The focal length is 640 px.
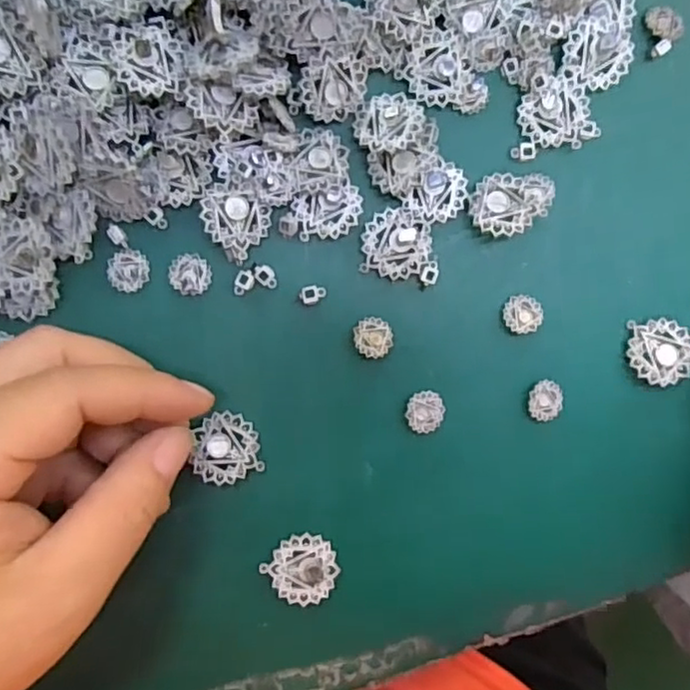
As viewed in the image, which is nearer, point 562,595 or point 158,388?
point 158,388

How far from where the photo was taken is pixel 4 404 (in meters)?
0.162

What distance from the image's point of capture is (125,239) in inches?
8.41

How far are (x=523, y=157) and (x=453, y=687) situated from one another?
0.234m

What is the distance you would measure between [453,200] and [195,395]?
108 mm

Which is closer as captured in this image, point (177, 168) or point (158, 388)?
point (158, 388)

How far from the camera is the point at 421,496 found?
0.222 m

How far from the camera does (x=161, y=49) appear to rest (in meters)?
0.204

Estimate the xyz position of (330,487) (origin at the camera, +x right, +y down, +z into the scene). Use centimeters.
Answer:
(-0.5, 5.0, 22.1)

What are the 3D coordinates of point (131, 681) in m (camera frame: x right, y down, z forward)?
(-0.074, 0.117, 0.222)

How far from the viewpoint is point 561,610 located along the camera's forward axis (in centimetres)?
22.5

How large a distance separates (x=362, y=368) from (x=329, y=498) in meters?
0.046

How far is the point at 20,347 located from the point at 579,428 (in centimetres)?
18.3

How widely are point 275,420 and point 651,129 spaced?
0.168 m

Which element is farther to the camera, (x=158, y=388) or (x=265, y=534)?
(x=265, y=534)

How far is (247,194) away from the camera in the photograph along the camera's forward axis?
0.692ft

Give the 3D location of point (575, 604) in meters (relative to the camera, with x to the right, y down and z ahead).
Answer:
(0.082, 0.092, 0.225)

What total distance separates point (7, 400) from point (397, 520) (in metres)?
0.128

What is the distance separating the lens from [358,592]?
0.221 meters

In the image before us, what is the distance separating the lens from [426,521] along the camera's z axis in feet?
0.730

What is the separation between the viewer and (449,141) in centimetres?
22.0
